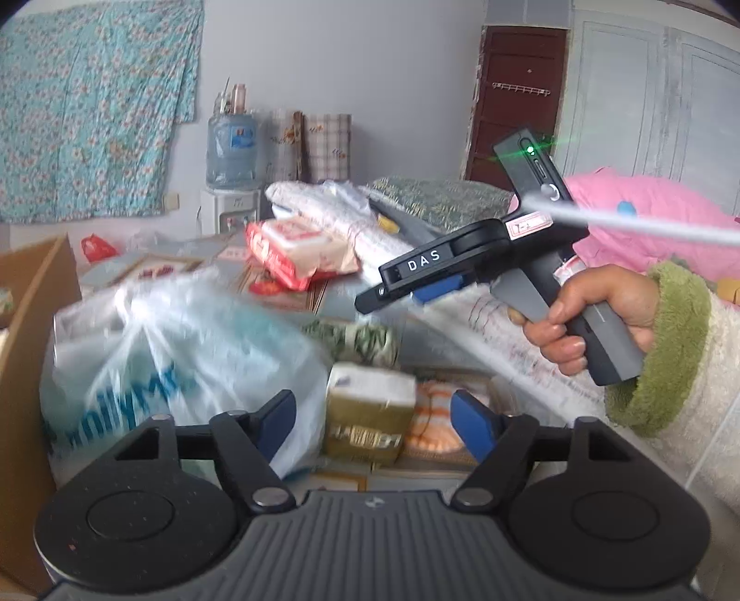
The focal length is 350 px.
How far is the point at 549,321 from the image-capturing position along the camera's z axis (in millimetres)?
209

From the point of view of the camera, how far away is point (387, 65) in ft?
6.142

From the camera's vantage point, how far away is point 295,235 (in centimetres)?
48.4

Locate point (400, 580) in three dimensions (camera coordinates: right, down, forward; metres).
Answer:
(0.004, 0.039, 0.040)

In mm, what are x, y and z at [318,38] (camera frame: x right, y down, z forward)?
(-320, -1610, 1526)

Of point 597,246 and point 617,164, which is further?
point 617,164

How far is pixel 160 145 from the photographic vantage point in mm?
1330

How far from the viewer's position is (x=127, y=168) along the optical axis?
4.188 feet

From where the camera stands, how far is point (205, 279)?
8.78 inches

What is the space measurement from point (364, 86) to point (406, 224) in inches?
71.85

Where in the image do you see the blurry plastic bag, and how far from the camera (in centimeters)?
(152, 356), 16.8 centimeters

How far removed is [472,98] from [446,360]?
2919mm

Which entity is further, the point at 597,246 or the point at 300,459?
the point at 597,246

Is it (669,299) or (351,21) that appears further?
(351,21)

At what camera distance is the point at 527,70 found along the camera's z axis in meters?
2.039

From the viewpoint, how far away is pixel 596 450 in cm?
7.4

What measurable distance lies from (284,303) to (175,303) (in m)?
0.228

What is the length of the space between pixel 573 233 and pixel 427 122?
2.533 metres
